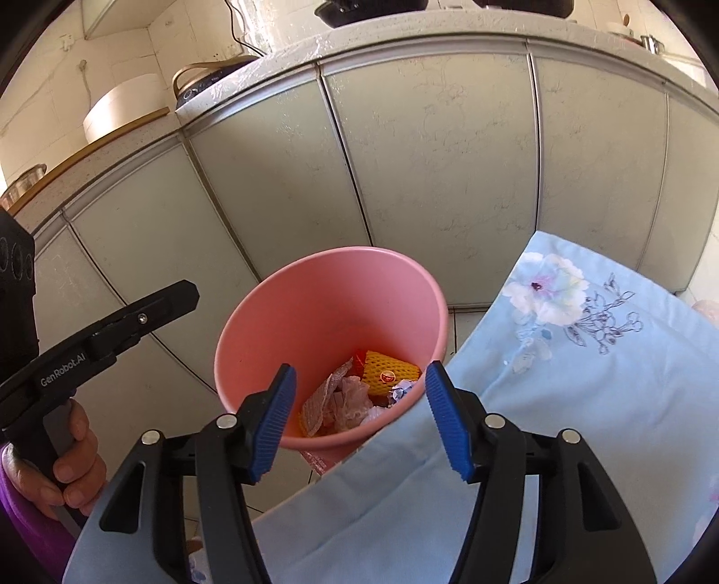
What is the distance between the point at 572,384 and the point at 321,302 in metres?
0.290

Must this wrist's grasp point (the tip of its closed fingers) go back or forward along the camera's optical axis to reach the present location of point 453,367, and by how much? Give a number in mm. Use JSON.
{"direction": "forward", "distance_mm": 49}

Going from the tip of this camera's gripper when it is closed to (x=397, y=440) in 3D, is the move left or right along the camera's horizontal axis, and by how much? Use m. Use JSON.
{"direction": "right", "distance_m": 0.022}

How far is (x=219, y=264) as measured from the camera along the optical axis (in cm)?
65.2

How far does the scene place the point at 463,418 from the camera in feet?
0.255

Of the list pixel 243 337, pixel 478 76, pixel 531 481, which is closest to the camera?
pixel 531 481

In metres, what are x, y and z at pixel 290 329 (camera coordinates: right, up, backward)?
(-0.087, -0.042, -0.337)

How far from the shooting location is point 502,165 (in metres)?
0.450

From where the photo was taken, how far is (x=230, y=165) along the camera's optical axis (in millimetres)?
553

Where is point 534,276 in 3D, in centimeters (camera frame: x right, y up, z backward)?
(15.7, 1.8, -21.4)

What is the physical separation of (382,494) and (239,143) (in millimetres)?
659

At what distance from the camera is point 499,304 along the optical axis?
0.206 meters

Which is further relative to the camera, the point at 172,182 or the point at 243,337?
the point at 172,182

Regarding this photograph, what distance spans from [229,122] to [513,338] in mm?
647

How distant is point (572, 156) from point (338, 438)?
623 mm

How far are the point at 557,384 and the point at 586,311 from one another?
0.249 feet

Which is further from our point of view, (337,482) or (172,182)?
(172,182)

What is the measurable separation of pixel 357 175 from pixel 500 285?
454 mm

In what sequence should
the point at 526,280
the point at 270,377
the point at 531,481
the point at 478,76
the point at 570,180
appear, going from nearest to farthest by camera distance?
the point at 531,481, the point at 526,280, the point at 270,377, the point at 478,76, the point at 570,180

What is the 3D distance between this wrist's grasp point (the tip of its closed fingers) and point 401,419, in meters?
0.058

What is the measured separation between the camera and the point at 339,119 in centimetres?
45.2

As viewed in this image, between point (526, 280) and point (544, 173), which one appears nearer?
point (526, 280)

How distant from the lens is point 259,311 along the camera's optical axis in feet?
0.991

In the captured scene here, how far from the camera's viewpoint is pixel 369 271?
31.4cm

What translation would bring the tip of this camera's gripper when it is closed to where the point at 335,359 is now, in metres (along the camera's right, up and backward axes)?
(-0.037, -0.055, -0.265)

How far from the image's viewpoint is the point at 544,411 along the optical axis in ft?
0.463

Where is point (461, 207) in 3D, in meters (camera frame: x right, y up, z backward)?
(0.215, 0.188, -0.538)
